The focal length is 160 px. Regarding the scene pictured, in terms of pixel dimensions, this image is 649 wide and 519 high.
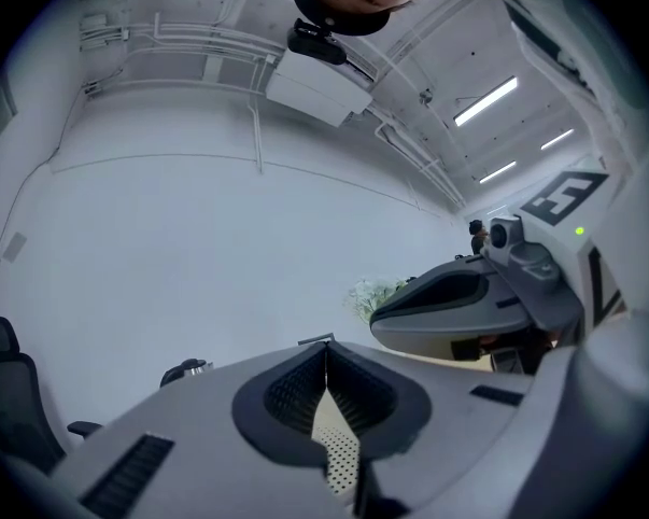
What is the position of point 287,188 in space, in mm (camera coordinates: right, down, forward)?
(-250, -488, 1058)

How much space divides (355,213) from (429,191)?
3.118 m

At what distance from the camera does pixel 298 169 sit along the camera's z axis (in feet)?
3.857

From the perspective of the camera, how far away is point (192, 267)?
0.617 meters

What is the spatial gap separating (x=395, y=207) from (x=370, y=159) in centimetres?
74.1

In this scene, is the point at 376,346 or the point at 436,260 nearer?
the point at 376,346

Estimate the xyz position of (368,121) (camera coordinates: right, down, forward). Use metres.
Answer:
(0.629, -1.957, 1.870)

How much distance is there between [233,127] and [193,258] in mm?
1066

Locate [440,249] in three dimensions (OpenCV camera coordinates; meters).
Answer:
(1.980, -0.185, 2.444)

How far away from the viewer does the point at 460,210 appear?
13.969 ft

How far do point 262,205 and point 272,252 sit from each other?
0.306 metres

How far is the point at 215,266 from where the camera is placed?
2.234ft

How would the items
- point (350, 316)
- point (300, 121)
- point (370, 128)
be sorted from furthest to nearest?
point (370, 128) → point (300, 121) → point (350, 316)

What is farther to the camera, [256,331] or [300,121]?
[300,121]

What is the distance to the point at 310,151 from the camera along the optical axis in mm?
1333

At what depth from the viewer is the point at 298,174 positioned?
115.5 cm

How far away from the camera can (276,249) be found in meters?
0.883

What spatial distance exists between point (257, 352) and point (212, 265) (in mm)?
465

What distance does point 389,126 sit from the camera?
61.98 inches

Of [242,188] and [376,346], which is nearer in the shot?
[242,188]

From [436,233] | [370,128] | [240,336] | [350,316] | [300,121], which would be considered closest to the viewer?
[240,336]

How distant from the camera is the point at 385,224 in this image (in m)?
1.617

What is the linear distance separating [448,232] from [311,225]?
350.2cm
